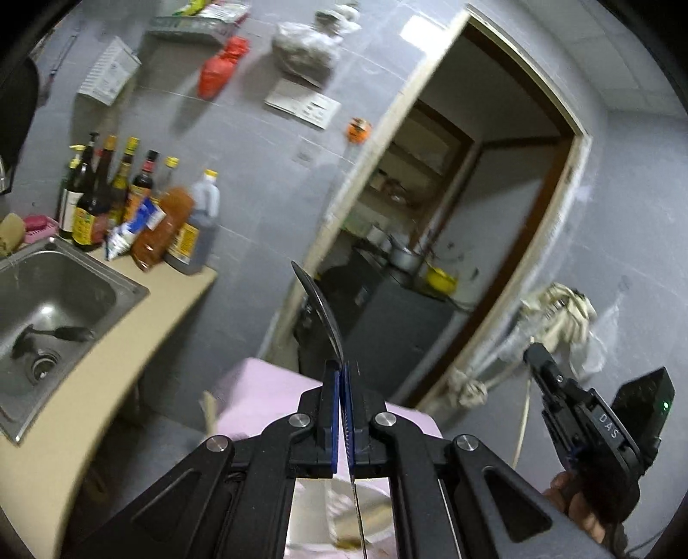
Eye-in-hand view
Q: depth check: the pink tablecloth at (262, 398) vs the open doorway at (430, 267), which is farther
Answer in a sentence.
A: Comparing the open doorway at (430, 267) and the pink tablecloth at (262, 398), the more distant object is the open doorway.
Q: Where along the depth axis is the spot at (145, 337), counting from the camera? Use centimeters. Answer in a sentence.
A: Seen from the camera, the spot at (145, 337) lies at a depth of 34.5 cm.
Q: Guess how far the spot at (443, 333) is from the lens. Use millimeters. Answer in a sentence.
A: The spot at (443, 333) lies at roughly 1355 mm from the camera.
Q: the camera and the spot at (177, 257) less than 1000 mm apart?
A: Yes.
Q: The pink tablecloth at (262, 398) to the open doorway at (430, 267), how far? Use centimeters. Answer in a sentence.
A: The pink tablecloth at (262, 398) and the open doorway at (430, 267) sit about 123.3 cm from each other.
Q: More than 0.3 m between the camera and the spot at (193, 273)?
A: Yes.
